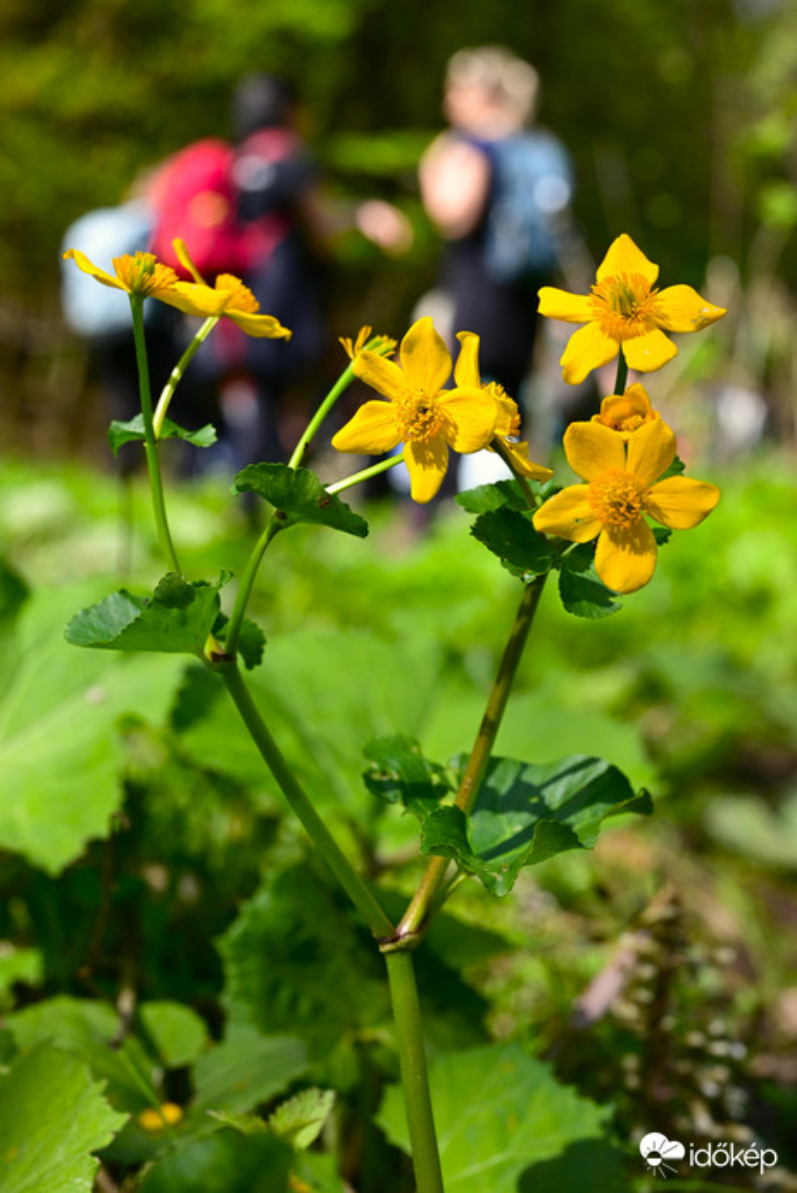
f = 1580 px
(1) Distance of the green stem at x=475, y=762 from the lens, in centimetres? Number only.
Solution: 37.9
(2) The yellow flower at x=623, y=499 is less than 60 centimetres from camera, true?
Solution: yes
(3) Which object has the greater depth, the surface at x=602, y=487 or the surface at x=375, y=995?
Solution: surface at x=375, y=995
(4) What distance separates the large green leaf at x=530, y=816 from the camera, in centimetres? Number only.
Solution: 39.4
(5) In this picture, how far from the camera is the yellow flower cluster at x=623, y=419, in centimetres? Number only.
Solution: 35.3
